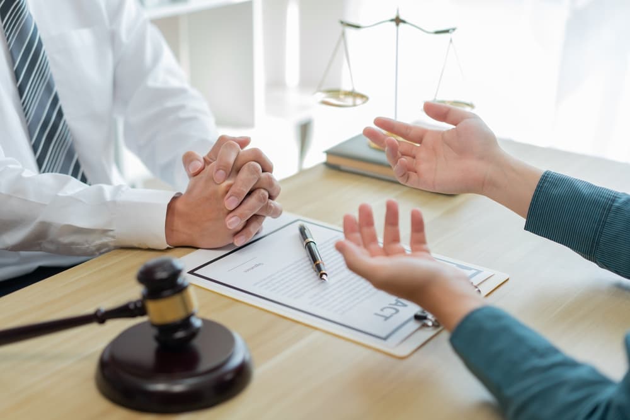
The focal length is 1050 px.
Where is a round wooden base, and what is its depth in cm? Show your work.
Location: (173, 369)
Endpoints: (96, 374), (251, 364)
Apparent size = sqrt((251 - 96)^2 + (374 - 364)^2) = 155 px
Physical size ≈ 12.2 cm
Depth = focal length * physical size / apparent size = 1050 * 12.2 / 155 = 82.6 cm
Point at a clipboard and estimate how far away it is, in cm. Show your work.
Location: (312, 298)
Endpoints: (186, 255), (489, 293)
Apparent size = sqrt((489 - 186)^2 + (293 - 255)^2) = 305 px
Physical size ≈ 28.2 cm
Depth = focal length * physical size / apparent size = 1050 * 28.2 / 305 = 97.1 cm
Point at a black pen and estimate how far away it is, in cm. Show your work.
Location: (313, 252)
Endpoints: (300, 223), (325, 281)
Apparent size = sqrt((325 - 300)^2 + (281 - 223)^2) = 63 px
Physical size ≈ 6.0 cm
Depth = focal length * physical size / apparent size = 1050 * 6.0 / 63 = 100.0 cm
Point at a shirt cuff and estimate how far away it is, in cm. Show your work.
Location: (569, 211)
Endpoints: (533, 195), (602, 227)
Apparent size = sqrt((602 - 533)^2 + (227 - 195)^2) = 76 px
Physical size ≈ 7.4 cm
Depth = focal length * physical size / apparent size = 1050 * 7.4 / 76 = 102.2 cm
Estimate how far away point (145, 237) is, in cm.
106.1
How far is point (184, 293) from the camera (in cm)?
82.7
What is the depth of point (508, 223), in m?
1.132
